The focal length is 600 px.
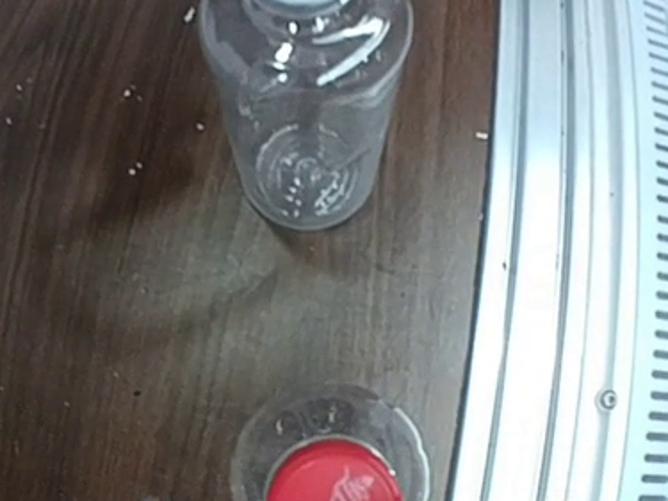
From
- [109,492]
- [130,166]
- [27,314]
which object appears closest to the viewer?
[109,492]

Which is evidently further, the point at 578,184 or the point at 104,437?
the point at 578,184

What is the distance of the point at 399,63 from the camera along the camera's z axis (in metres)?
0.177

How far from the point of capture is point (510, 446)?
0.275 metres

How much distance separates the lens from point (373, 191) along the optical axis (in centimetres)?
30.8

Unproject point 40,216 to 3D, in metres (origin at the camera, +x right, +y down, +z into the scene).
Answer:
(-0.159, -0.017, 0.298)

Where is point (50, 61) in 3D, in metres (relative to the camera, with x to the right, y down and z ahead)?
(-0.171, -0.112, 0.322)

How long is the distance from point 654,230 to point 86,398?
31.6 cm

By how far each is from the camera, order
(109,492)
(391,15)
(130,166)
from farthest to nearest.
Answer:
(130,166), (109,492), (391,15)

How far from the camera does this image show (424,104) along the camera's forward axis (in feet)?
1.057

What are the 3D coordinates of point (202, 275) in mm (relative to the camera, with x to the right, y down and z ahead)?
(-65, 13, 293)

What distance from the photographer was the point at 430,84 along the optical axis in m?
0.325

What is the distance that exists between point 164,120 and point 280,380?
15.2 cm

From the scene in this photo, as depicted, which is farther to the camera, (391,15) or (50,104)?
(50,104)

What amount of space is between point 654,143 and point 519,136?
0.289ft

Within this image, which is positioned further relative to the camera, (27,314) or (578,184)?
(578,184)

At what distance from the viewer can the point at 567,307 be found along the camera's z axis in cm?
29.3

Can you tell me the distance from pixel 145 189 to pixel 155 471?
0.143 meters

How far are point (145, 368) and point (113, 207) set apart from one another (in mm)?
85

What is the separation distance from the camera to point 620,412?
0.915 feet

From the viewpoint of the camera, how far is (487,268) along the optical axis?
299 millimetres

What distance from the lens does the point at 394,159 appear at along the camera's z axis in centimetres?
31.3

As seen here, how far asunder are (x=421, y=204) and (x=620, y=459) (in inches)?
6.70
